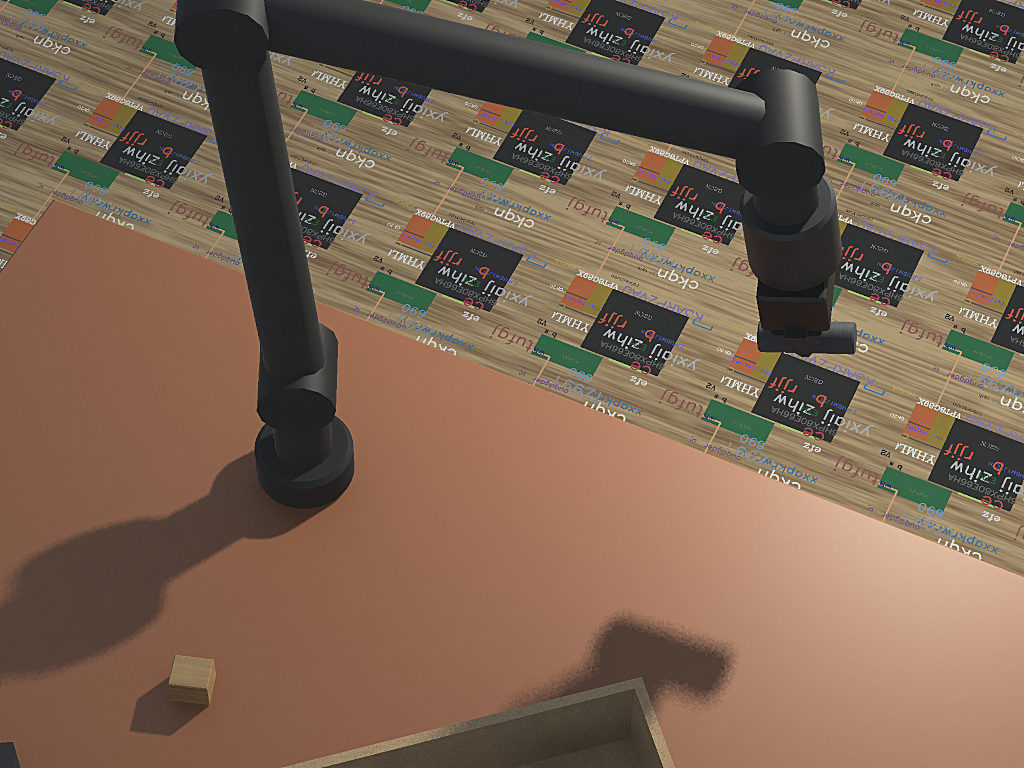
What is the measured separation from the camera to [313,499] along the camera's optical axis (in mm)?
2027

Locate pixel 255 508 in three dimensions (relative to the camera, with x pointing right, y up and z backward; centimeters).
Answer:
(-19.4, -9.4, -204.0)

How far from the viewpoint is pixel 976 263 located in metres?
3.118

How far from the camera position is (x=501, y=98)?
66.17 inches

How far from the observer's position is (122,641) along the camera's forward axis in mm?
1971

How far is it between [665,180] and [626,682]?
54.77 inches

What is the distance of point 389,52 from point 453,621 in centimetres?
50.5

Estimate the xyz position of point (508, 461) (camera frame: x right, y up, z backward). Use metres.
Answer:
(-0.003, -0.060, -2.068)

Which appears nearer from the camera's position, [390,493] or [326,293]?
[390,493]

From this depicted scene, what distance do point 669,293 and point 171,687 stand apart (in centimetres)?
127.6

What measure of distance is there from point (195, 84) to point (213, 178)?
151mm

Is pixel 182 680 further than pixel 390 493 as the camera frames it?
No

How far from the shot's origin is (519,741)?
1882 millimetres

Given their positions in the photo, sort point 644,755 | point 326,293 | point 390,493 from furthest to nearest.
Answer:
point 326,293, point 390,493, point 644,755

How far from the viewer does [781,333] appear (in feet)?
6.129

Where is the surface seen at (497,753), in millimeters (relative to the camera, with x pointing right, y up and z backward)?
(-10, -259, -1887)

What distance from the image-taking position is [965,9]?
3353 mm

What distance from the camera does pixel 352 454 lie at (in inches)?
80.02

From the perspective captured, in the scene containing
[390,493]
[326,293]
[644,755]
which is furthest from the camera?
[326,293]

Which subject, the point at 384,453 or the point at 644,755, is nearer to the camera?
the point at 644,755

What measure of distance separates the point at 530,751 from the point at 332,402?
0.286m

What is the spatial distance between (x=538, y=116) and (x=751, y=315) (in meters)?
0.383

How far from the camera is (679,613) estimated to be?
6.534ft
